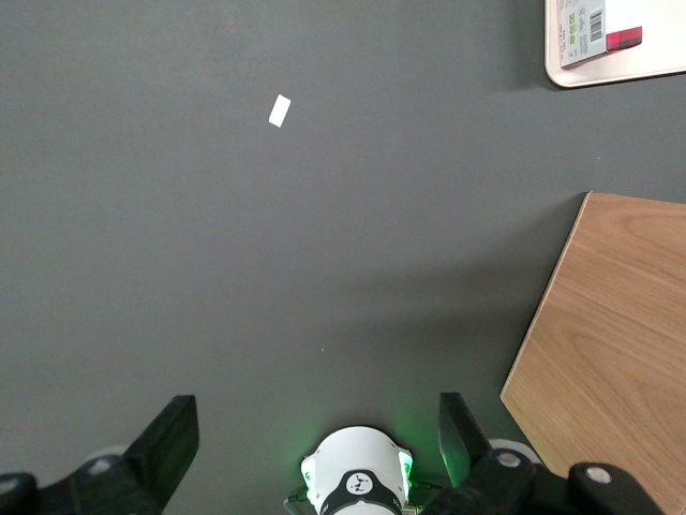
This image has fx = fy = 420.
Prompt: Hey, which is nearer the camera, point (343,415) or point (496,128)?
Response: point (496,128)

Prompt: Tell me how far it is between the tray at (632,71) and point (343,415). Report lengths in mm. Just the number.
Response: 650

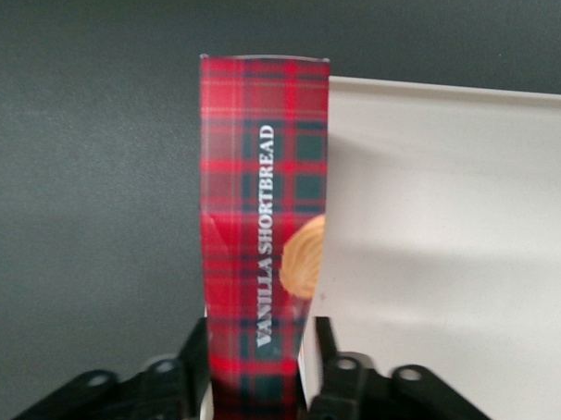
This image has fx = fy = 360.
Prompt: Hey, which is nearer the camera, the red cookie box at (264,239) or the tray at (452,248)?
Response: red cookie box

Prompt: Tell me how far it is between the red cookie box at (264,239) and the tray at (452,248). Report lengths in mm. Just the number.
Response: 159

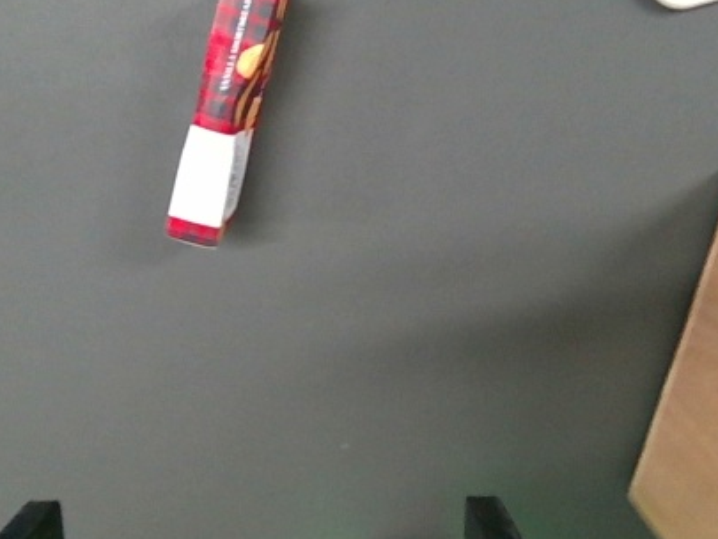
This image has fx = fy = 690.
Prompt: Hey, which is nearer the camera, point (711,463) or point (325,454)?
Response: point (711,463)

Prompt: Tell me how far it is between point (394,94) and point (692,481). Report lengths in mm. Just the number.
Response: 431

